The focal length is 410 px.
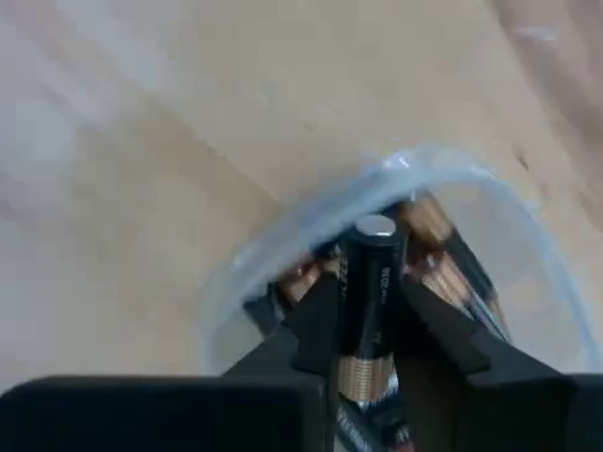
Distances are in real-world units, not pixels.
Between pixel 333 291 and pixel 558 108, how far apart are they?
4.41 inches

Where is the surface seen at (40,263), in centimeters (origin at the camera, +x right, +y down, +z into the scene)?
(-7.9, 1.1, 13.1)

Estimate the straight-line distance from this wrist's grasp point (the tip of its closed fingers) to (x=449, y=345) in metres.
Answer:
0.043

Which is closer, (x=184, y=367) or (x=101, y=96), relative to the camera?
(x=101, y=96)

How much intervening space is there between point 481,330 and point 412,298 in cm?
1.8

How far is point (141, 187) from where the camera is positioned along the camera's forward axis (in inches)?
5.05

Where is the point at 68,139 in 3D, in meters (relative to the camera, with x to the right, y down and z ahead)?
(-0.066, -0.024, 0.122)

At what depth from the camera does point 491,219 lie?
5.84 inches

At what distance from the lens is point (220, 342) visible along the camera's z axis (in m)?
0.149

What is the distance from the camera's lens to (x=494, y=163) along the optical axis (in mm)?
141

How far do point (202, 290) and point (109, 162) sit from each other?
50 mm

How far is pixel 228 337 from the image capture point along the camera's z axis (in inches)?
5.85

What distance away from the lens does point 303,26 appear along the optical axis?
12.0 cm

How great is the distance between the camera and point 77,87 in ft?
0.386

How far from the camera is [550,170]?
14.5 cm

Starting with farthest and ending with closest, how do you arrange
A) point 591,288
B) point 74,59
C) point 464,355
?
1. point 591,288
2. point 74,59
3. point 464,355

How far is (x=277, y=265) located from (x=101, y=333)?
0.205ft

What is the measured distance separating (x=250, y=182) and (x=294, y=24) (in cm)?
4.9

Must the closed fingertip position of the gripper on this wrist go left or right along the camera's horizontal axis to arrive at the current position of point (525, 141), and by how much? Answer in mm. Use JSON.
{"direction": "right", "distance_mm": 61}

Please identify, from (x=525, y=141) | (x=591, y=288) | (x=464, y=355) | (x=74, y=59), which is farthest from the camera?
(x=591, y=288)

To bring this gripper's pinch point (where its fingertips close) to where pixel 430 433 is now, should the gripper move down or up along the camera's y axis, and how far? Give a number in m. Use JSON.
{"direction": "down", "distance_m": 0.019}

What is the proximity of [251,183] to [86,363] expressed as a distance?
84 mm

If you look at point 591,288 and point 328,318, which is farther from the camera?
point 591,288

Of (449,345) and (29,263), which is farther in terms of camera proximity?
(29,263)

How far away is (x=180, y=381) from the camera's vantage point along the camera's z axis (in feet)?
0.119

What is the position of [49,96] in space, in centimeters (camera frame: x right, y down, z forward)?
(-6.9, -3.6, 11.7)

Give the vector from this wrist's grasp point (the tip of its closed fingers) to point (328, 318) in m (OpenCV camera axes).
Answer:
(-0.015, -0.001, -0.030)
